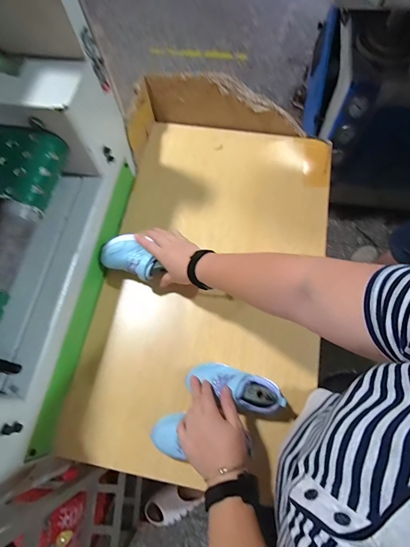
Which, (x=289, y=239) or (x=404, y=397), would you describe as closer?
(x=404, y=397)

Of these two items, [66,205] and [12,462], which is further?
[66,205]

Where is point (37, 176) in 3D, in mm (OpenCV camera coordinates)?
(-272, -157, 506)

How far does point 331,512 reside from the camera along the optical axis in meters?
0.235

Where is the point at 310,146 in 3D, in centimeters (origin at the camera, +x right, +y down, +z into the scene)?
(27.1, -32.5, 79.5)

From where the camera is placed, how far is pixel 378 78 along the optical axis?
0.954 m

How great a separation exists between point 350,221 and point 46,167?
1445 millimetres

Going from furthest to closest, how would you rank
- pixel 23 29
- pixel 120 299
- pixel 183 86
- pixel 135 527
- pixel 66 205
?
pixel 135 527
pixel 183 86
pixel 120 299
pixel 66 205
pixel 23 29

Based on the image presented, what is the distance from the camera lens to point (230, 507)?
1.321ft

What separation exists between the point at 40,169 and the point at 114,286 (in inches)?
10.88

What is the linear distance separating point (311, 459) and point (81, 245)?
503 millimetres

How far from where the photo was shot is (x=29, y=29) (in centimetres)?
47.2

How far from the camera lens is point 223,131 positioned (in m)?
0.806

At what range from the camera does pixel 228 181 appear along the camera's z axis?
2.546ft

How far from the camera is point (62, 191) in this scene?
0.632m

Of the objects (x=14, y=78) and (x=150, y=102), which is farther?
(x=150, y=102)

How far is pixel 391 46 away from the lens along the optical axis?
940mm

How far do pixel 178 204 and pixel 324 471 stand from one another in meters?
0.626

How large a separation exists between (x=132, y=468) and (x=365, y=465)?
0.459 meters

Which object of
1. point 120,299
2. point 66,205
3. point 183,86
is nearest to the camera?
point 66,205

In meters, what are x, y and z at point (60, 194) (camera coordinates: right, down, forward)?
(-0.291, -0.159, 0.628)

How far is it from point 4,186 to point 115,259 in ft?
0.742

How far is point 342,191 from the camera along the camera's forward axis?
141.0 centimetres
